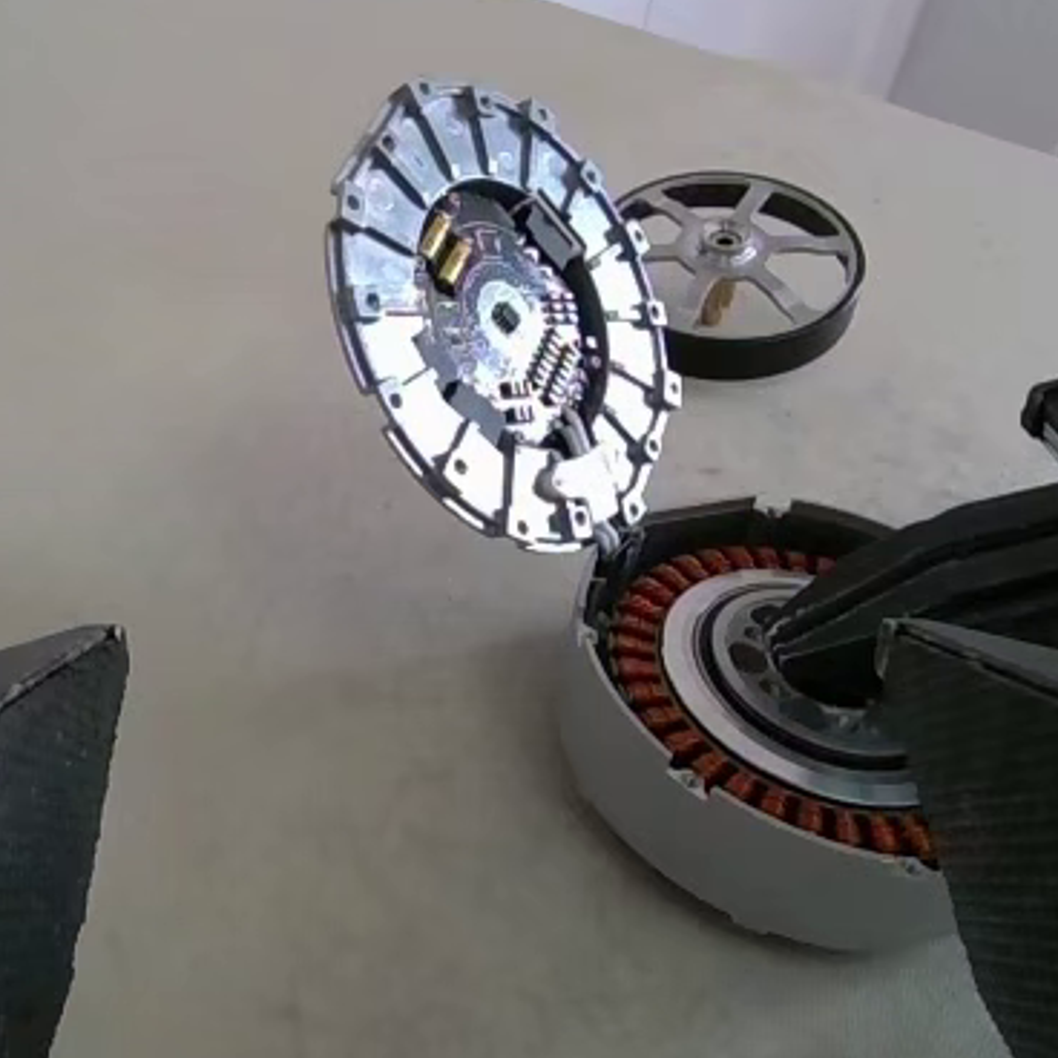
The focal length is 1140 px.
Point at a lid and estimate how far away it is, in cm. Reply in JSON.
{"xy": [495, 346], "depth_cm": 19.6}
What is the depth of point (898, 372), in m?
0.340
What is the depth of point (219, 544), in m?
0.242
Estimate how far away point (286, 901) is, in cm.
17.7
